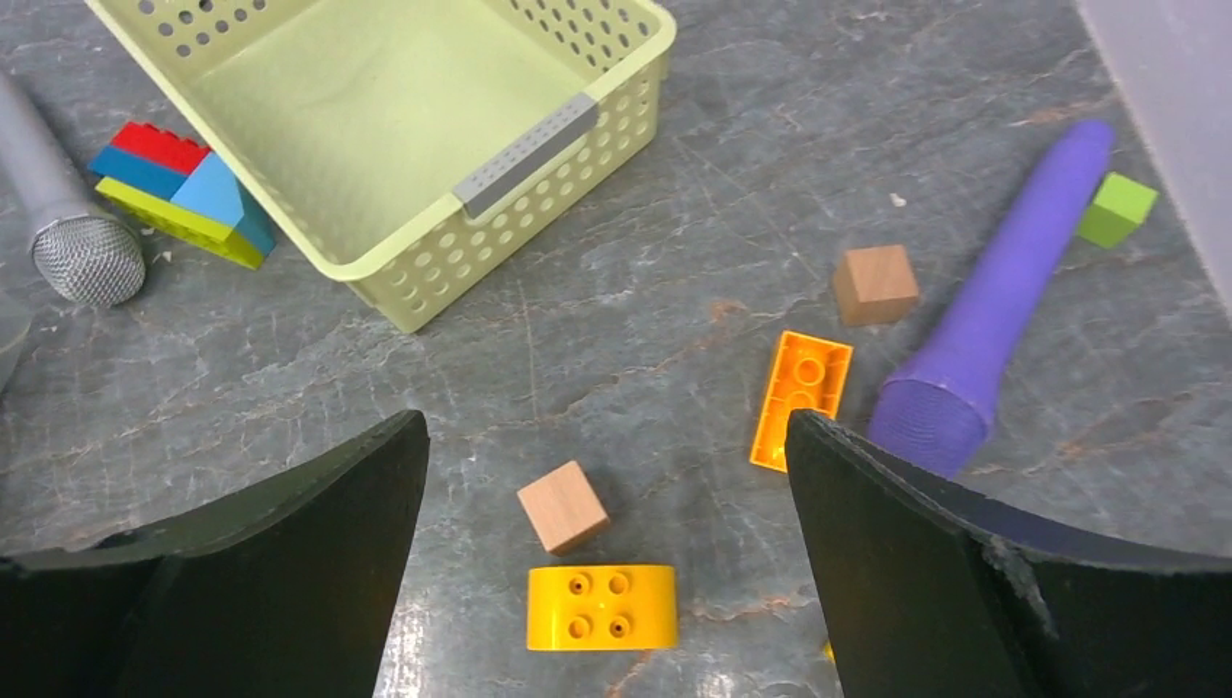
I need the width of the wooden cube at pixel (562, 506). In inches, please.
1.2in
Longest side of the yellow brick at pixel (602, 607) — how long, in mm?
62mm
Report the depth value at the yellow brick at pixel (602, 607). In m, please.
0.251m
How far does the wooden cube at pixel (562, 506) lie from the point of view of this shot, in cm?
27.5cm
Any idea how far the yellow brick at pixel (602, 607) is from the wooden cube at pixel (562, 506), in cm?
4.5cm
